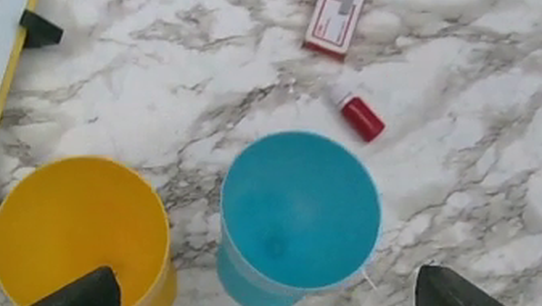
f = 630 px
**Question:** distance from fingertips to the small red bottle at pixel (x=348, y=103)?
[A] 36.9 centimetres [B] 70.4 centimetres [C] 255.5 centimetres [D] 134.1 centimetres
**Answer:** A

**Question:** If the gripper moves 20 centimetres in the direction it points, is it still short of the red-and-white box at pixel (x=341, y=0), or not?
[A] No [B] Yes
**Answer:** B

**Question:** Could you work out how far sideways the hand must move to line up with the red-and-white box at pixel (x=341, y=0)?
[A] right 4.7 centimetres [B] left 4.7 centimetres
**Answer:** A

